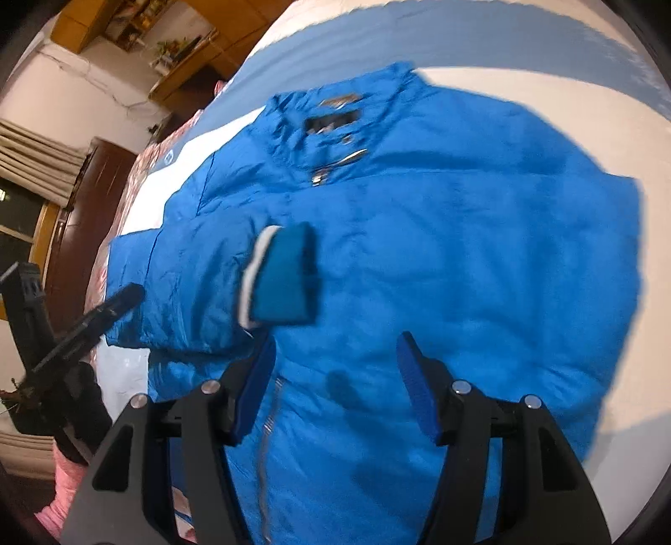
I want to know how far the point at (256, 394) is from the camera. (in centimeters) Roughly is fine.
I'd estimate 9 cm.

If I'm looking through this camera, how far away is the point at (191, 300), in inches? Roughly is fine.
7 in.

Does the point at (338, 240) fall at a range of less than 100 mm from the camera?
No

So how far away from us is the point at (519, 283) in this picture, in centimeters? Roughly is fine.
12 cm, roughly.

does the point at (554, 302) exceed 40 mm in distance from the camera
Yes

